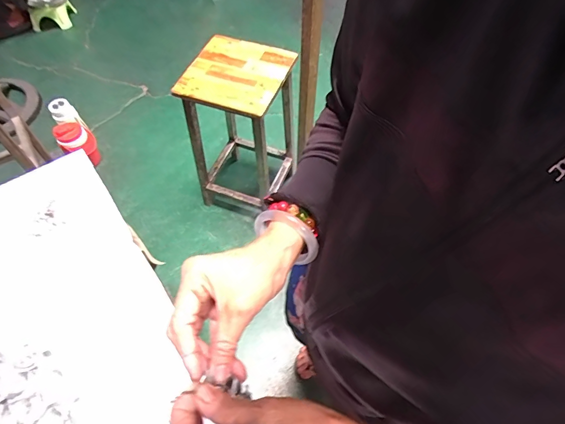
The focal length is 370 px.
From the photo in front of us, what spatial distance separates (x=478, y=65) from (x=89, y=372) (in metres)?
0.568

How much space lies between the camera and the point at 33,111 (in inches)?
77.53

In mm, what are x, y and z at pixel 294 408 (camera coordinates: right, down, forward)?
(7, 124, 234)

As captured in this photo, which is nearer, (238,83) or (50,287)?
(50,287)

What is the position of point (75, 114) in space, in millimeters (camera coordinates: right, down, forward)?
(-933, -440, 1671)

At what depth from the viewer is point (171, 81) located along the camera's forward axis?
2231 mm

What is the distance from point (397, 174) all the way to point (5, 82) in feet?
7.384

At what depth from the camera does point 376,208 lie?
27.0 centimetres

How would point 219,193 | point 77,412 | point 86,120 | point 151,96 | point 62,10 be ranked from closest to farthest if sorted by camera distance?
point 77,412
point 219,193
point 86,120
point 151,96
point 62,10

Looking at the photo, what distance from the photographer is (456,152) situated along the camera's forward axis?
0.210 m

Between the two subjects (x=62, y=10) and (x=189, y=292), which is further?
(x=62, y=10)

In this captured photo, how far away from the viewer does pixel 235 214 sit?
1557 mm

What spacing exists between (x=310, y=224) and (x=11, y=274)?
538 mm

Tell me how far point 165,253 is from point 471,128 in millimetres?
1383

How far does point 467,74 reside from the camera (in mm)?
196

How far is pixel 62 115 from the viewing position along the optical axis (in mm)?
1619

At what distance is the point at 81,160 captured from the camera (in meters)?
0.704

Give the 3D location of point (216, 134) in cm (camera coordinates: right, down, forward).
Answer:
(-31.1, -36.3, 174.4)

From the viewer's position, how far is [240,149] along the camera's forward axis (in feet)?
5.584

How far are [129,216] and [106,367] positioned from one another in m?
1.103

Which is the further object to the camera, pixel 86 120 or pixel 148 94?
pixel 148 94

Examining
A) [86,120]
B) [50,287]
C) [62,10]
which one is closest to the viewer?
[50,287]

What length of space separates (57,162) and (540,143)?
2.483 ft
